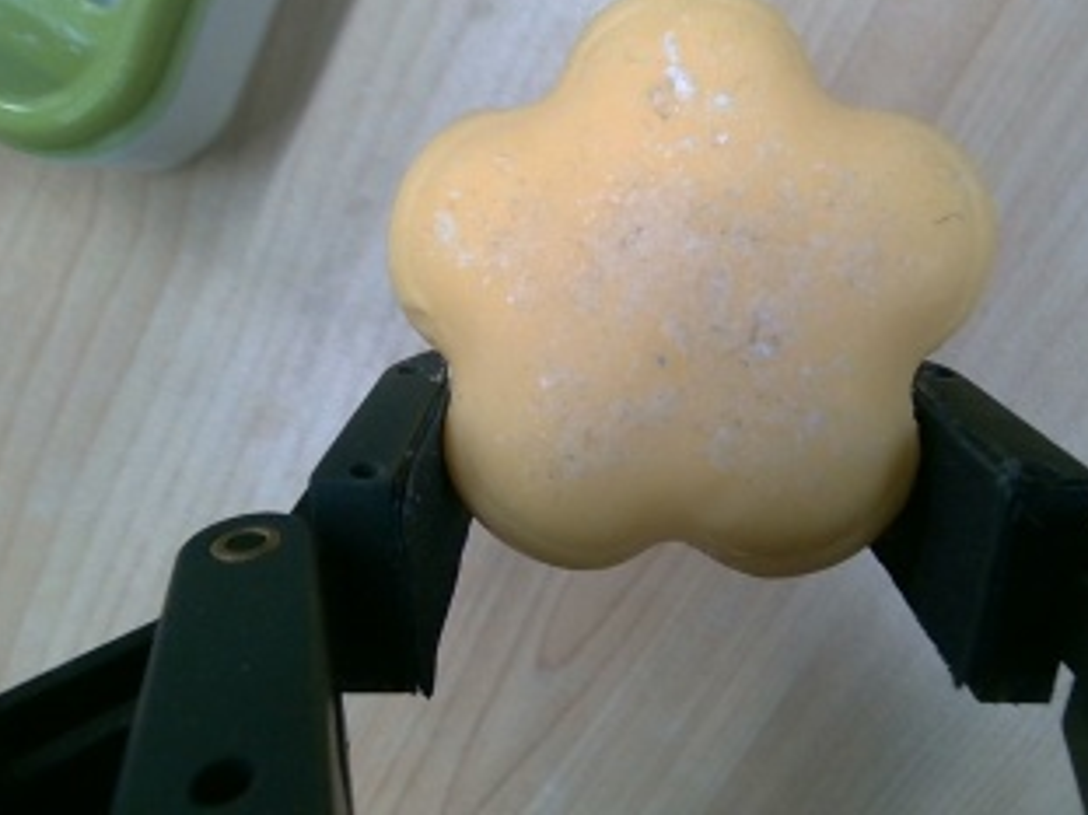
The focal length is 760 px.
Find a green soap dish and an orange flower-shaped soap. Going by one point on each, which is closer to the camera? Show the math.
Green soap dish: pixel (96, 89), depth ≈ 11.6 cm
Orange flower-shaped soap: pixel (694, 243), depth ≈ 6.9 cm
Comparison: 6.9 < 11.6
Closer to the camera: orange flower-shaped soap
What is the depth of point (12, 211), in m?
0.156
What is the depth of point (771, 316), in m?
0.070
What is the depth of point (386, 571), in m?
0.070
